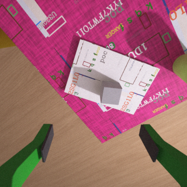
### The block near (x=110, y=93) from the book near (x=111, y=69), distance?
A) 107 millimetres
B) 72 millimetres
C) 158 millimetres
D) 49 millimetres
B)

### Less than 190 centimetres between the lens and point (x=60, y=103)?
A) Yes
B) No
A)

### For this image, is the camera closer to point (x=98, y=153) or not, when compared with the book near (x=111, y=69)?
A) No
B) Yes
A)

